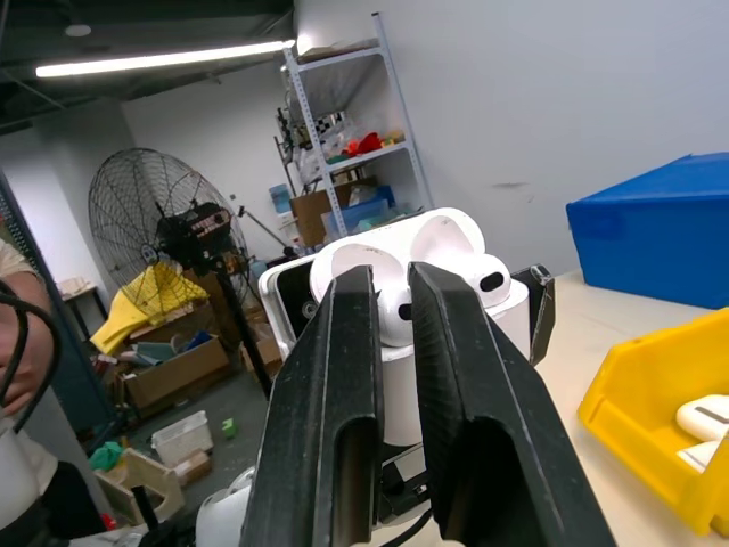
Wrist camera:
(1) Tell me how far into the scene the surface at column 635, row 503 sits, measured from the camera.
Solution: 30.9 centimetres
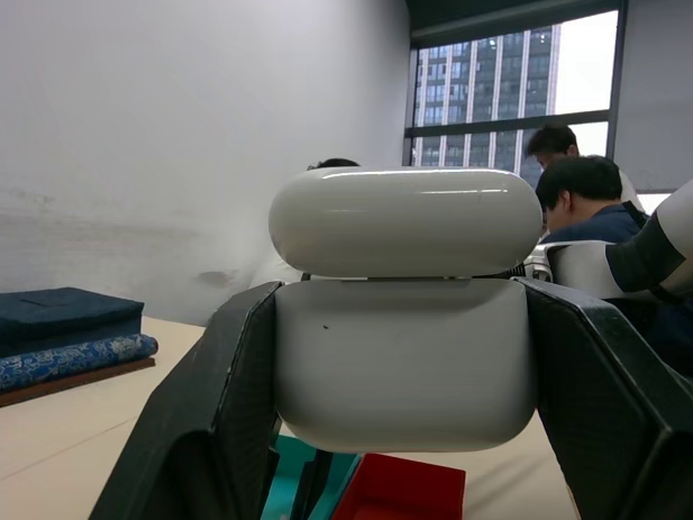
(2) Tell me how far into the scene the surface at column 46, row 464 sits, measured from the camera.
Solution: 35.5 centimetres
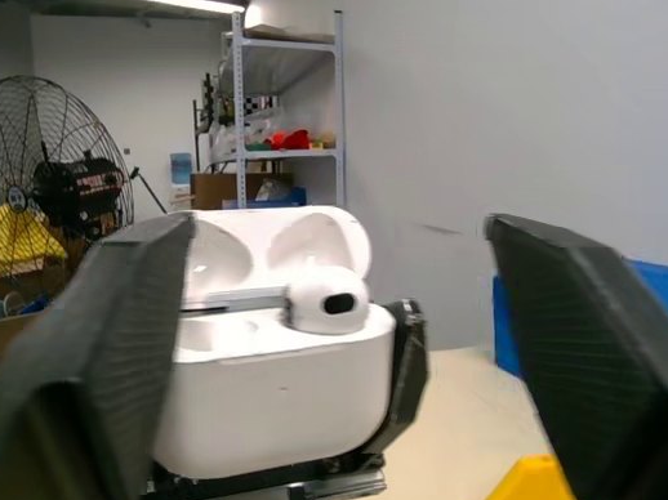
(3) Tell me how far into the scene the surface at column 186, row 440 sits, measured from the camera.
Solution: 9.9 centimetres
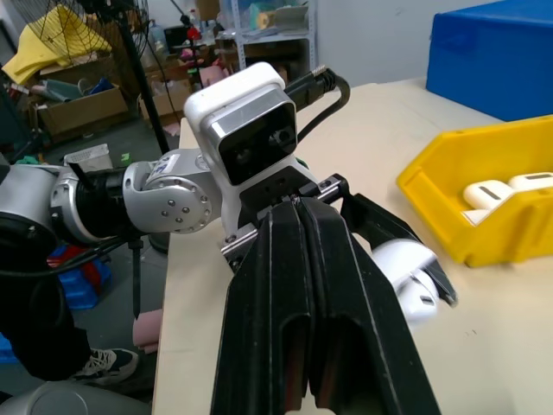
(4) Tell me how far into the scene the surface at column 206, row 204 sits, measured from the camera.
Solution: 25.9 centimetres
